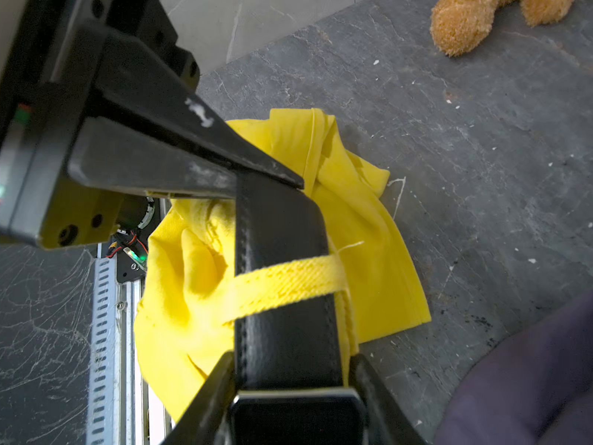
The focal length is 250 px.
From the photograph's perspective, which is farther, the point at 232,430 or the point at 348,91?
the point at 348,91

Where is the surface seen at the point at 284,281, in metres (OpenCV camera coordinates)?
(-0.004, 0.019, 0.085)

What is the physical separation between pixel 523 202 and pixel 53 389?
2.086ft

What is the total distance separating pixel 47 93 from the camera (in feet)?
0.263

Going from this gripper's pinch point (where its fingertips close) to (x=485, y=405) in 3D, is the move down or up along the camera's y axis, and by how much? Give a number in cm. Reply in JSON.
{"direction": "down", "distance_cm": 10.3}

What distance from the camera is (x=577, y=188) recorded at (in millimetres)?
275

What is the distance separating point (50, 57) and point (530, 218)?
39.5 cm

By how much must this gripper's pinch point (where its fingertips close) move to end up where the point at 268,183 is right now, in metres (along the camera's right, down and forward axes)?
(-0.012, -0.066, 0.006)

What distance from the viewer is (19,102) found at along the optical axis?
81 millimetres

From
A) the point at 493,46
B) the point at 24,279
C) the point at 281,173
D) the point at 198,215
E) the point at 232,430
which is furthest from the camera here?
the point at 24,279

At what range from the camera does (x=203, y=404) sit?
0.217 feet

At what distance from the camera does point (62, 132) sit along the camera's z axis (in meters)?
0.080

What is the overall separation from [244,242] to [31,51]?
0.291 feet

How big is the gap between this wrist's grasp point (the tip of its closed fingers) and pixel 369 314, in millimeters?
196

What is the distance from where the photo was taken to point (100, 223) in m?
0.108

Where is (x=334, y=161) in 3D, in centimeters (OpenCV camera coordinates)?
(4.7, -7.1, 30.7)

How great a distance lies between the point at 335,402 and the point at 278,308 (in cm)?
3.1

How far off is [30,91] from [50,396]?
44.0cm

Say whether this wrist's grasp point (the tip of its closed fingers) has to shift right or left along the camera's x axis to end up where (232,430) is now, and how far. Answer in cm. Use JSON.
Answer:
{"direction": "left", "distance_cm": 1.9}

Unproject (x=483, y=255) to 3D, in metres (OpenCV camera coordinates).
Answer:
(0.206, 0.034, 0.274)

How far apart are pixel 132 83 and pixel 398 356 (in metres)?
0.299

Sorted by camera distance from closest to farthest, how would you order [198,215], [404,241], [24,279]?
[198,215] < [404,241] < [24,279]

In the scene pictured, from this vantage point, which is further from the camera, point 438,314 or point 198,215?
point 438,314

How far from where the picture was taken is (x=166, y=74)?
90mm

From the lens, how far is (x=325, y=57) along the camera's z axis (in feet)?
1.406

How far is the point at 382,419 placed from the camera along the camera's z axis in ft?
0.220

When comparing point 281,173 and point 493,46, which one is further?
point 493,46
